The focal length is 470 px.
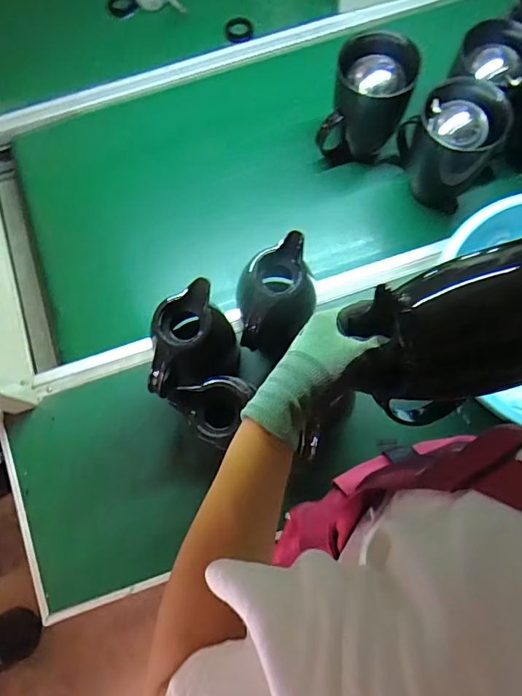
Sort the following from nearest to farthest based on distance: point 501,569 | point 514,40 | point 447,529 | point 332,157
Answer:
point 501,569 < point 447,529 < point 514,40 < point 332,157

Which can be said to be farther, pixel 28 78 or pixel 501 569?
pixel 28 78

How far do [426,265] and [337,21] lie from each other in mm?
596

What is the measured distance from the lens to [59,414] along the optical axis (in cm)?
80.1

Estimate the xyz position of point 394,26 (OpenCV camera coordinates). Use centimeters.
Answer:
(29.1, -70.2, 103.7)

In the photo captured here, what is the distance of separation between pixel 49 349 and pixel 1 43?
79.1cm

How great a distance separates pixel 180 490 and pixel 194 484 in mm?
24

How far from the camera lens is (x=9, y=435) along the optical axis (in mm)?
793

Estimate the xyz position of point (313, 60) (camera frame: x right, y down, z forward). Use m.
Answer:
(0.114, -0.621, 1.024)

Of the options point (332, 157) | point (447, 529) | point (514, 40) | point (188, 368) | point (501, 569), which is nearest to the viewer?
point (501, 569)

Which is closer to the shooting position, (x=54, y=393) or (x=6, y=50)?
(x=54, y=393)

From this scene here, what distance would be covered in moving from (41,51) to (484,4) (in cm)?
106.3

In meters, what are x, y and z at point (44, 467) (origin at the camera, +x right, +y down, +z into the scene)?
(-0.352, 0.194, 0.771)

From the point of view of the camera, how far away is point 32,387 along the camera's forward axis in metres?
0.796

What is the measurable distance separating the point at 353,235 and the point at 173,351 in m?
0.439

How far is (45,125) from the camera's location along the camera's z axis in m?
0.966

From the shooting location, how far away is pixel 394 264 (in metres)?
0.847

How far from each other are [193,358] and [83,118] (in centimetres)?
61.8

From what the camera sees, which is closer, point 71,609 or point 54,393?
point 71,609

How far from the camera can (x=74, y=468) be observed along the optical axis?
770mm

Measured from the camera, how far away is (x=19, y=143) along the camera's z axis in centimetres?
97.0

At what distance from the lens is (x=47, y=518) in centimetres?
74.0

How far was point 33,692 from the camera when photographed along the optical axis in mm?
1211
